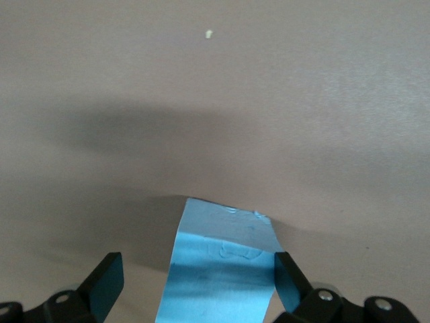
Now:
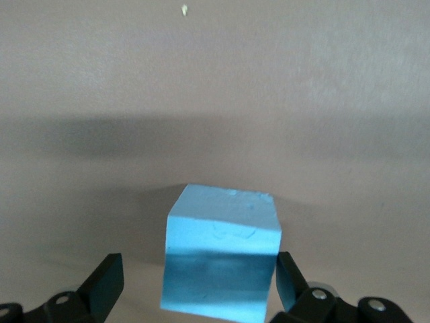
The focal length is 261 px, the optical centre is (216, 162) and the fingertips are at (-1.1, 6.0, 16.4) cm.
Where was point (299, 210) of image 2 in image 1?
[296, 234]
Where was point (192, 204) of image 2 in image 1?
[197, 221]
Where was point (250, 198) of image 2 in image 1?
[250, 218]
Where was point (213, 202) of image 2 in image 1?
[216, 220]
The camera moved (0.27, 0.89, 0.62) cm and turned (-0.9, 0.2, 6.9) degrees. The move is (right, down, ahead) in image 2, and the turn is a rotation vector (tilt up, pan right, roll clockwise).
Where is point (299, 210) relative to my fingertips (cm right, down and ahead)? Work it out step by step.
In image 1: (296, 234)
Lens distortion: small
With the camera's turn undone = (296, 234) rotated by (0.9, -0.2, -6.9) degrees = (302, 220)
Parallax in y = 220 - 210 = 10 px
Pixels from centre = 220 - 162 = 58 px
Depth = (focal length · move down - pixels from centre · move ahead) / parallax = (261 · 0.89 - 58 · 0.62) / 10 = (232.29 - 35.96) / 10 = 196.33 / 10 = 19.6 cm
Right of the camera = (x - centre x) · depth / focal length = (299 - 216) · 19.6 / 261 = 6.2 cm
Down from the camera = (y - centre y) · depth / focal length = (210 - 162) · 19.6 / 261 = 3.6 cm
From the fingertips = (right, down, depth) - fingertips = (6.2, 3.6, 19.6) - (-1.1, 6.0, 16.4) = (7.3, -2.4, 3.2) cm
Is that point where the fingertips would close? no
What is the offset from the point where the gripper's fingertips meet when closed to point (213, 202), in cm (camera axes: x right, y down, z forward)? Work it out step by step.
In image 1: (216, 220)
Lens distortion: small
With the camera's turn undone = (216, 220) rotated by (0.9, -0.2, -6.9) degrees = (222, 215)
Parallax in y = 215 - 202 = 13 px
Pixels from centre = 215 - 162 = 53 px
Depth = (focal length · move down - pixels from centre · move ahead) / parallax = (261 · 0.89 - 53 · 0.62) / 13 = (232.29 - 32.86) / 13 = 199.43 / 13 = 15.3 cm
Right of the camera = (x - centre x) · depth / focal length = (213 - 216) · 15.3 / 261 = -0.2 cm
Down from the camera = (y - centre y) · depth / focal length = (202 - 162) · 15.3 / 261 = 2.3 cm
From the fingertips = (right, down, depth) - fingertips = (-0.2, 2.3, 15.3) - (-1.1, 6.0, 16.4) = (0.9, -3.7, -1.1) cm
Is that point where the fingertips would close? no
